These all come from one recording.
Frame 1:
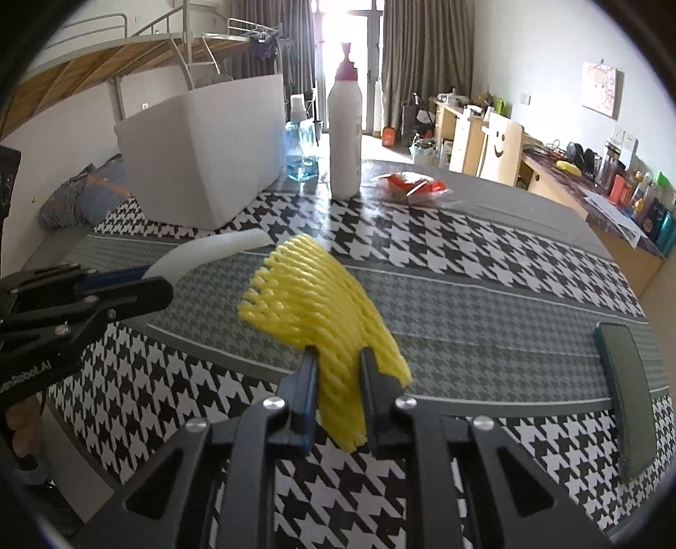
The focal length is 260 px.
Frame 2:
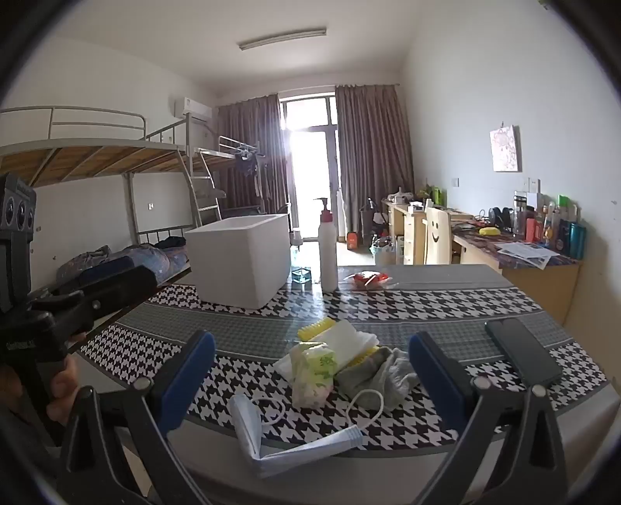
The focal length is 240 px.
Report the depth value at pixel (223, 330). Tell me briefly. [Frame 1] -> From the lens, pixel (223, 330) is about 17.3 cm away.
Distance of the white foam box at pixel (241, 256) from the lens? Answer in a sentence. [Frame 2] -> The white foam box at pixel (241, 256) is at a depth of 42.9 cm.
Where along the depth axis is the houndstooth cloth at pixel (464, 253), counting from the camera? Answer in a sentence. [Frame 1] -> Judging by eye, the houndstooth cloth at pixel (464, 253) is 23.2 cm from the camera.
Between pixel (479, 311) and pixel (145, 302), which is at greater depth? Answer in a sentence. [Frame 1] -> Given pixel (479, 311) and pixel (145, 302), the farther one from the lens is pixel (479, 311).
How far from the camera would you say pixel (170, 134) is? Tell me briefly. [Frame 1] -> From the lens, pixel (170, 134) is about 17.9 cm away.
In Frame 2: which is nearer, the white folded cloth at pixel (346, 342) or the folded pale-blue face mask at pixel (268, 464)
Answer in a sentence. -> Measured from the camera, the closer of the white folded cloth at pixel (346, 342) and the folded pale-blue face mask at pixel (268, 464) is the folded pale-blue face mask.
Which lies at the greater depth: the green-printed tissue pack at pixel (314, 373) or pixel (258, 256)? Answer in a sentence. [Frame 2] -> Given the green-printed tissue pack at pixel (314, 373) and pixel (258, 256), the farther one from the lens is pixel (258, 256).
